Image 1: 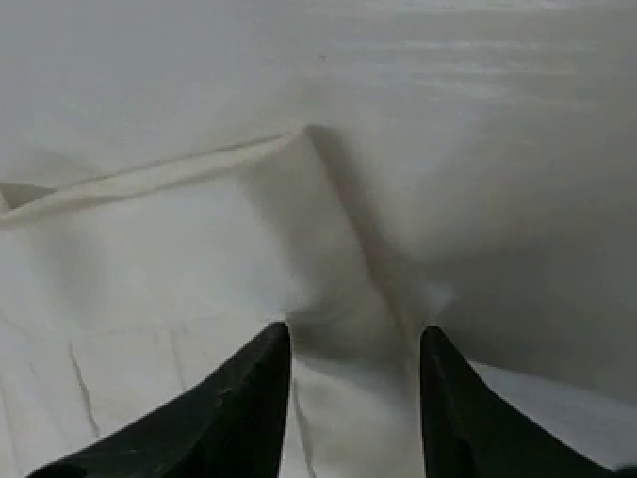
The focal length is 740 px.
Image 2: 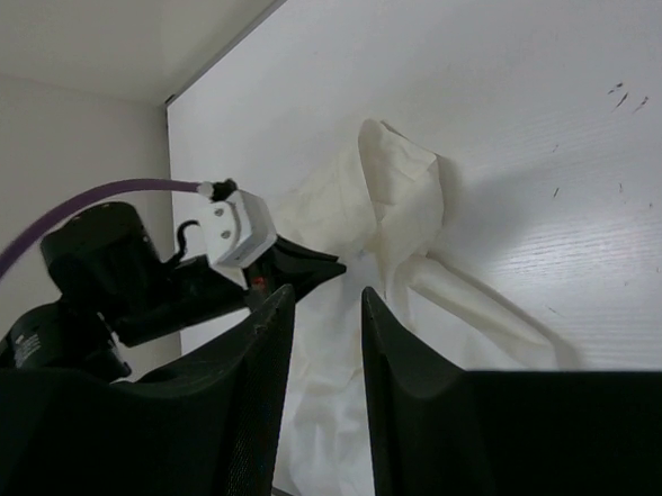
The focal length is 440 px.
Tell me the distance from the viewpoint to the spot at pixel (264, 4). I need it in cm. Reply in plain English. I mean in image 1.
13.1 cm.
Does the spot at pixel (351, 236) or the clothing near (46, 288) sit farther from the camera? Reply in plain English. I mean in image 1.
The clothing near (46, 288) is more distant.
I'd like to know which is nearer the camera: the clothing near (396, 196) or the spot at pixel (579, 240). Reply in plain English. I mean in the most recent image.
The spot at pixel (579, 240) sits closer.
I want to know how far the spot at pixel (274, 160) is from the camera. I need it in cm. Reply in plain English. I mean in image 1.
Around 14.5 cm.
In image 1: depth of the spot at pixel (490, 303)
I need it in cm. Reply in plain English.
About 13.4 cm.
